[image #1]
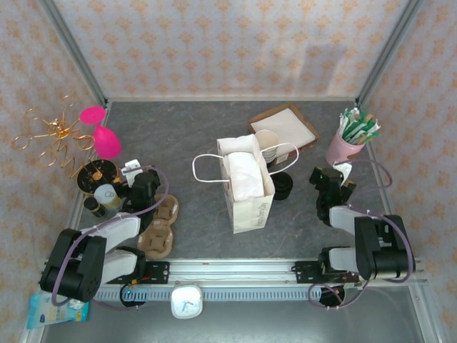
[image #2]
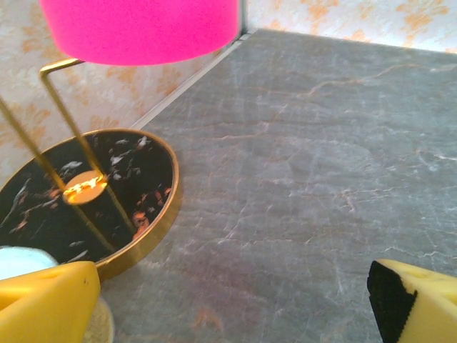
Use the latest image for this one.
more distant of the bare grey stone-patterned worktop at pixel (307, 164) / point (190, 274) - The bare grey stone-patterned worktop at pixel (307, 164).
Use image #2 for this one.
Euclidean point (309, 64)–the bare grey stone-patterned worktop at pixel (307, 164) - 19.6cm.
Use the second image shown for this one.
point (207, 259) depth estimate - 20.0cm.
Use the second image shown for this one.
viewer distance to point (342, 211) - 21.7cm.
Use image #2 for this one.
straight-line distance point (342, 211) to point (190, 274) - 12.4cm.
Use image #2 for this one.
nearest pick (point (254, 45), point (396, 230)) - Point (396, 230).
